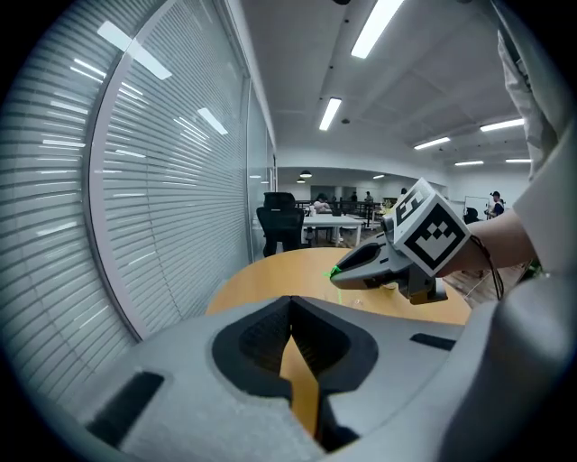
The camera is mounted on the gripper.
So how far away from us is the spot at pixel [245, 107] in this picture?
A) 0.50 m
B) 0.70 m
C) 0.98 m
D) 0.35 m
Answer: C)
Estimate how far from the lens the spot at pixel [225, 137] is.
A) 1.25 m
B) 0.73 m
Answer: B)
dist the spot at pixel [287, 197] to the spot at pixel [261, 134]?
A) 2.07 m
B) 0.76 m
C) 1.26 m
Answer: C)
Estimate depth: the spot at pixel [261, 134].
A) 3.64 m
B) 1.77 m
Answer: B)
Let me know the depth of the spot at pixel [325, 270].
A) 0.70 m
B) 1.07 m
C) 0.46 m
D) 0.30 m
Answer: A)
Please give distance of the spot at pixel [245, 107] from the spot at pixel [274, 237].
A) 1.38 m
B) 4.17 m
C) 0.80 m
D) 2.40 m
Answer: A)
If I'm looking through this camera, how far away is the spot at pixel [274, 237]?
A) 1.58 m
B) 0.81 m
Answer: A)
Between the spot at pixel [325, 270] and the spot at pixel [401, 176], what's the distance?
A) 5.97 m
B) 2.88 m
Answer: A)
